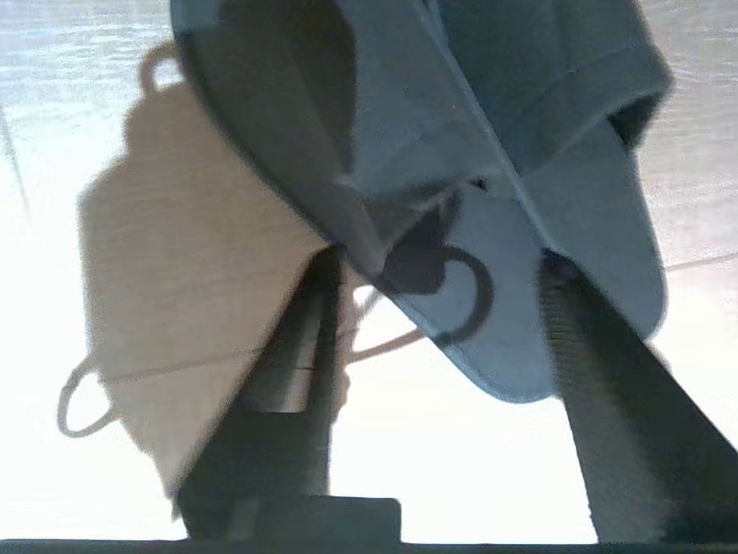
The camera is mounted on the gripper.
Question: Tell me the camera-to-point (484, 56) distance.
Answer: Approximately 23 cm.

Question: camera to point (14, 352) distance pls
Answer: Approximately 23 cm.

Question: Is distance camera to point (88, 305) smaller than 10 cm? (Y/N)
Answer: N.

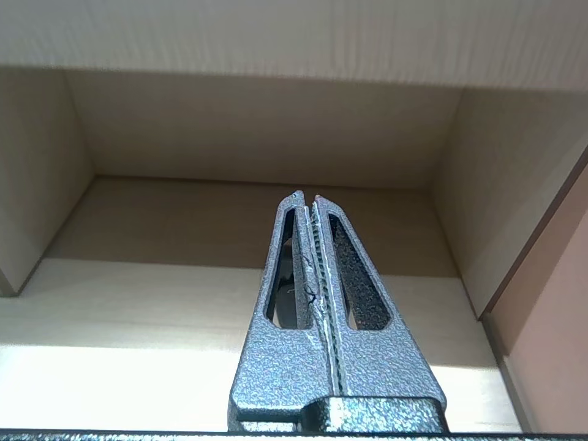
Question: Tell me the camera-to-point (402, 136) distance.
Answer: Approximately 125 cm.

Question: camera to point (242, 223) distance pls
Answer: Approximately 122 cm.

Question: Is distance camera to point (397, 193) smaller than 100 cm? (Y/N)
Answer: N.

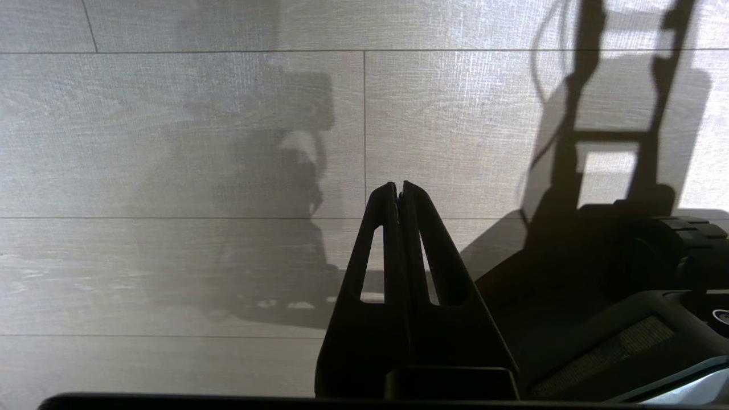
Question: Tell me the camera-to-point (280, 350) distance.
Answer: Approximately 56 cm.

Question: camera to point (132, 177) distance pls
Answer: Approximately 45 cm.

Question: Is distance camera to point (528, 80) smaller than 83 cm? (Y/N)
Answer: Y.

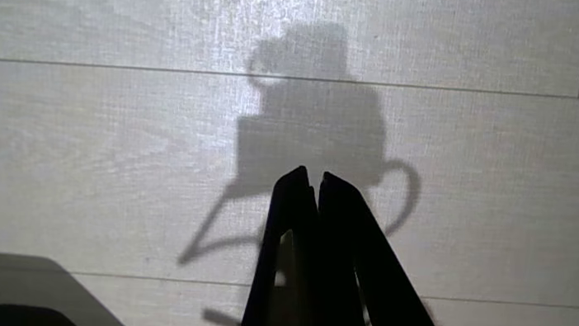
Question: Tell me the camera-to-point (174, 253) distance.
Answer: Approximately 50 cm.

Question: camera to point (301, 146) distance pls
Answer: Approximately 48 cm.

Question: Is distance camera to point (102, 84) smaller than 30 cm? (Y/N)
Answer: N.

